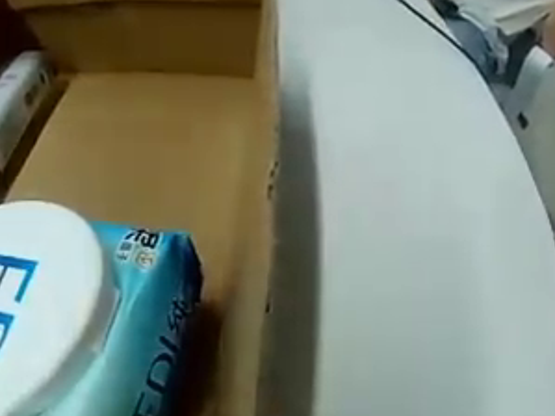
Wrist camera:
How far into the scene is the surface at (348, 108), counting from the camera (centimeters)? 22.7 cm.
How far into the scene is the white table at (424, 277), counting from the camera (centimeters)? 16.5 cm.
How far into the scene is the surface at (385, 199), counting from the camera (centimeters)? 18.8 cm.
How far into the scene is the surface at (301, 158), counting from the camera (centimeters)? 19.4 cm.
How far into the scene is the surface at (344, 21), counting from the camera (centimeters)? 31.0 cm.
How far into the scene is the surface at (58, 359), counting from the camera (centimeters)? 6.5 cm.
